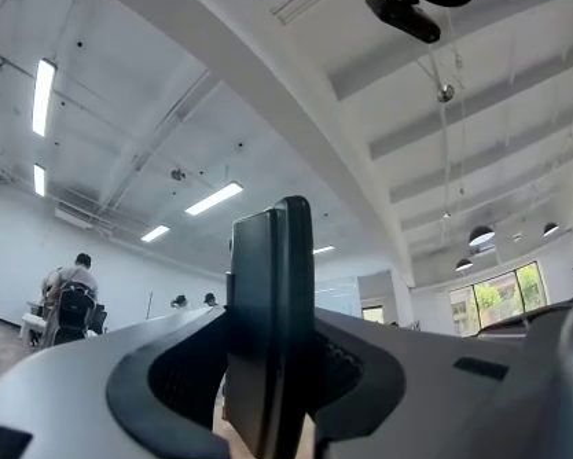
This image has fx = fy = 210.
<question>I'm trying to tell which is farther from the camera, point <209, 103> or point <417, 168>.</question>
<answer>point <417, 168></answer>
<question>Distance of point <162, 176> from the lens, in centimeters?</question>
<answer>338 centimeters</answer>
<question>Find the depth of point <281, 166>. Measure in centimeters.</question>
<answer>347 centimeters</answer>
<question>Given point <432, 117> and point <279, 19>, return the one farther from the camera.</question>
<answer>point <432, 117></answer>
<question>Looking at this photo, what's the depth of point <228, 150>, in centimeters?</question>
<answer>301 centimeters</answer>
